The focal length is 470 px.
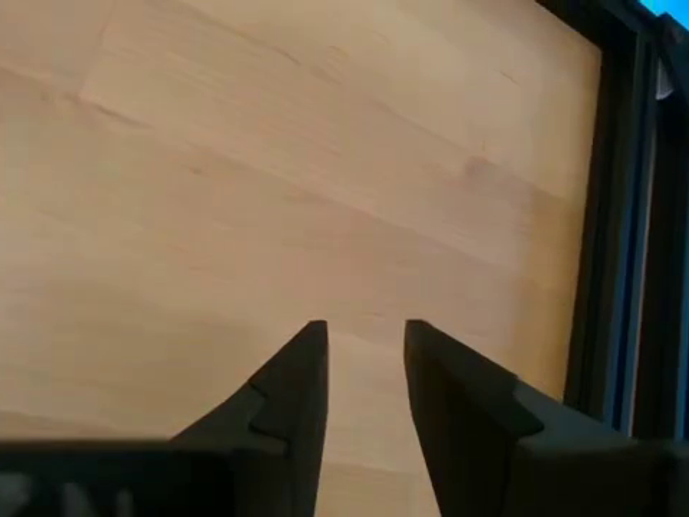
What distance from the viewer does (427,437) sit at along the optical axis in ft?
0.29

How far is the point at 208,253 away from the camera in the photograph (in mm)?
159

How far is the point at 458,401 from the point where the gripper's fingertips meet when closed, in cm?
3.7

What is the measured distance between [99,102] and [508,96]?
0.19m

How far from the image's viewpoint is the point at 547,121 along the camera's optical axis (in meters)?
0.25

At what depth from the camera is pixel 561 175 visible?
25.0 centimetres

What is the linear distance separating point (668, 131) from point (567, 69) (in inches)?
2.87

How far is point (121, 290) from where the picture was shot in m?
0.14

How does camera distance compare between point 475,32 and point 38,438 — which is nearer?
point 38,438

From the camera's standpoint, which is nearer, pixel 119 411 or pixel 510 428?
pixel 510 428

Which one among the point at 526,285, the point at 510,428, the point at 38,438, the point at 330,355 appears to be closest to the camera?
the point at 510,428

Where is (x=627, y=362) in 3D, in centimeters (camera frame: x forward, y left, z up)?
(22.9, -13.8, -5.1)

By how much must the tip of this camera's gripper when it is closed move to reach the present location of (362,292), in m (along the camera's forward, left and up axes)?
(0.077, -0.001, 0.005)

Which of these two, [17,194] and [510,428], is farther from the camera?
[17,194]

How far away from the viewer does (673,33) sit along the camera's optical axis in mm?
269

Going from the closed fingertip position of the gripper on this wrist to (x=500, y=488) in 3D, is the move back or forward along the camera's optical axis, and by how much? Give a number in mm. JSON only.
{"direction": "back", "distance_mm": 47}

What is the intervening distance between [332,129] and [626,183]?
0.17 metres

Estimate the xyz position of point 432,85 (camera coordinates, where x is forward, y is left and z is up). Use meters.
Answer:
(0.215, -0.040, 0.080)

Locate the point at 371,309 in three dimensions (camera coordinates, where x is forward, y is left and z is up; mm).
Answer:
(187, -10, -20)

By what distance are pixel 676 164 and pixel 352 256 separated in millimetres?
219

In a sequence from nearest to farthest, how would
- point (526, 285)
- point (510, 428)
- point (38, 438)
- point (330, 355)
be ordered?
point (510, 428)
point (38, 438)
point (330, 355)
point (526, 285)

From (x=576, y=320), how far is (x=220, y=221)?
0.604ft

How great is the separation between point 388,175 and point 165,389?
0.12 meters

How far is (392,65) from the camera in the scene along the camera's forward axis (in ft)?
0.67

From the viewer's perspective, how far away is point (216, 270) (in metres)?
0.16

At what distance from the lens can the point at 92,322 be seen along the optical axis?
14.0 centimetres

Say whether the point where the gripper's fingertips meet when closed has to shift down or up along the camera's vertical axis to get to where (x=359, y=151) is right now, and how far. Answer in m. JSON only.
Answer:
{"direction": "up", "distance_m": 0.063}
